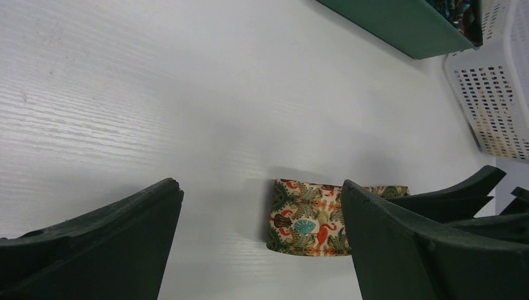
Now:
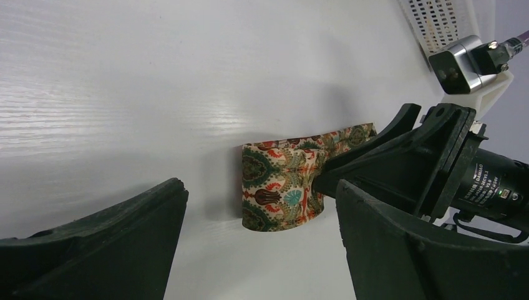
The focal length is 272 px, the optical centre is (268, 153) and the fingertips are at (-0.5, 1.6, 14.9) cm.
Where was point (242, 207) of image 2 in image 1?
[268, 229]
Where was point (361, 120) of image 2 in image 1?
[396, 182]
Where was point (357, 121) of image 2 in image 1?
[391, 182]
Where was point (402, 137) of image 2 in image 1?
[433, 193]
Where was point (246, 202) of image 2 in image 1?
[269, 225]
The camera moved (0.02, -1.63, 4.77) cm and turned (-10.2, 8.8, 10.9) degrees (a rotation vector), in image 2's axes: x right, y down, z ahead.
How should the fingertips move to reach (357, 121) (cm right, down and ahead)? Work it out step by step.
In image 1: (391, 182)
Lens distortion: small, but there's too little parallax to triangulate reliably
Depth by eye ≈ 36.5 cm
Right of the camera = (x - centre x) · depth / focal length = (357 - 268) · 36.5 / 272 = 11.9 cm
Down from the camera = (y - centre y) · depth / focal length = (121 - 153) · 36.5 / 272 = -4.3 cm
Offset = (right, down, depth) - fingertips = (11.9, -4.3, 36.5) - (-0.5, 1.6, 14.9) = (12.4, -5.9, 21.6) cm
Between the fingers? no
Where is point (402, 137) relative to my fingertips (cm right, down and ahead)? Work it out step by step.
In image 1: (433, 193)
Lens distortion: too large to triangulate
Depth by eye ≈ 21.4 cm
Right of the camera = (x - centre x) · depth / focal length = (402 - 268) · 21.4 / 272 = 10.5 cm
Down from the camera = (y - centre y) · depth / focal length = (137 - 153) · 21.4 / 272 = -1.3 cm
Offset = (right, down, depth) - fingertips = (10.5, -1.3, 21.4) - (-0.5, 1.6, 14.9) = (11.0, -2.9, 6.5) cm
Between the fingers? no
